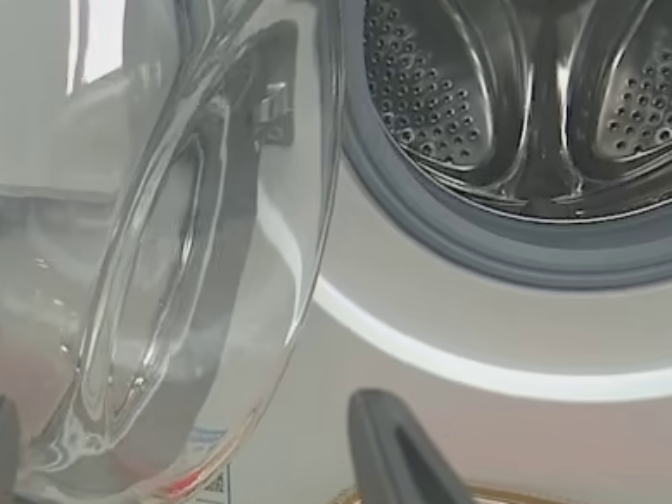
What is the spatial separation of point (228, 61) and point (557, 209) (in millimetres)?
344

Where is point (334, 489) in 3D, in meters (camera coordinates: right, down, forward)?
(-0.002, 0.180, 0.653)

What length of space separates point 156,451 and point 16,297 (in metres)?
0.079

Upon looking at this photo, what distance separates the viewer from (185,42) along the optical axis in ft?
0.903

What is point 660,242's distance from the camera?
551 millimetres

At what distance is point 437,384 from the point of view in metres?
0.601

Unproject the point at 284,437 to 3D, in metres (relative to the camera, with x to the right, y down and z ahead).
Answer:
(-0.039, 0.140, 0.644)

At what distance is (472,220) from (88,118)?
364mm

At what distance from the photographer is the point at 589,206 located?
1.920ft

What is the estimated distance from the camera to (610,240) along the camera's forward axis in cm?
56.0

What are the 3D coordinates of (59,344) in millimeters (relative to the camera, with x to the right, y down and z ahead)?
(-81, 28, 245)

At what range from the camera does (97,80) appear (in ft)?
0.822

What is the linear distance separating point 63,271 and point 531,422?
43.1 cm

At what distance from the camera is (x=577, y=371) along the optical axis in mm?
600

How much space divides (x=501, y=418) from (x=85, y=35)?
0.442 meters

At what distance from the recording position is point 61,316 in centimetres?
24.5

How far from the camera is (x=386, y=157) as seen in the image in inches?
21.92
